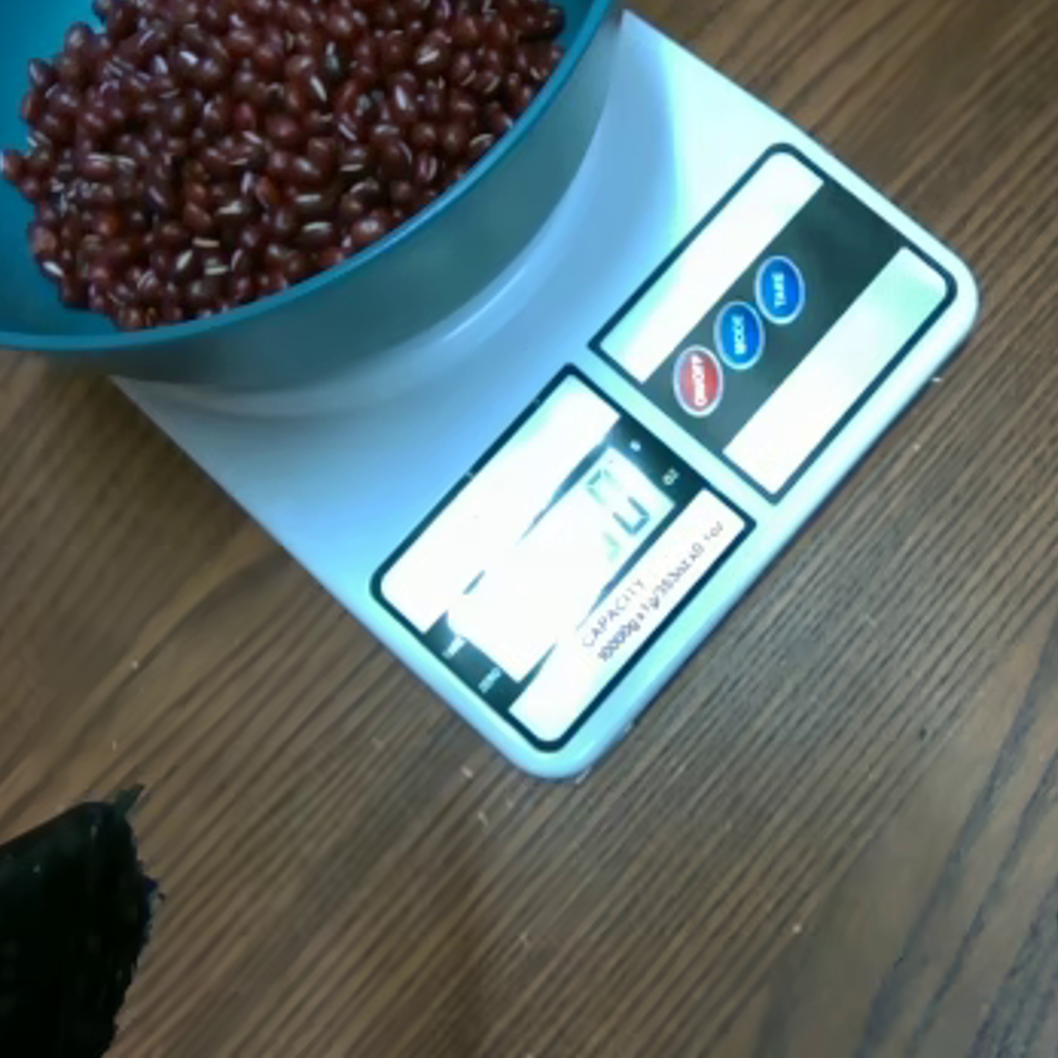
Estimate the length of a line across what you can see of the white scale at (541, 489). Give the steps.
Real size ≈ 15.1 cm
Opposite edges: (339, 597), (784, 119)
Apparent size = √((784 − 339)² + (597 − 119)²) = 653 px
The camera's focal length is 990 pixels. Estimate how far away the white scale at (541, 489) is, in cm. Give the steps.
Distance = focal length × real size ÷ apparent size = 990 × 15.1 ÷ 653 = 22.9 cm
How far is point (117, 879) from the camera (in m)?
0.09
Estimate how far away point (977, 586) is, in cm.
22.6
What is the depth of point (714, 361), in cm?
22.5
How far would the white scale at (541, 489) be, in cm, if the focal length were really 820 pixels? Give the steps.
Distance = focal length × real size ÷ apparent size = 820 × 15.1 ÷ 653 = 19.0 cm
